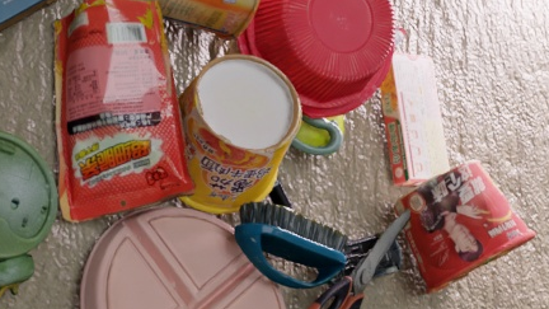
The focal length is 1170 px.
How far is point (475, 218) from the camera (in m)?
1.249
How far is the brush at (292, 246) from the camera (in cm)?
117.2
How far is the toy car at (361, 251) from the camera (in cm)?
126.4
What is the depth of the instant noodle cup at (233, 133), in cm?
114.5
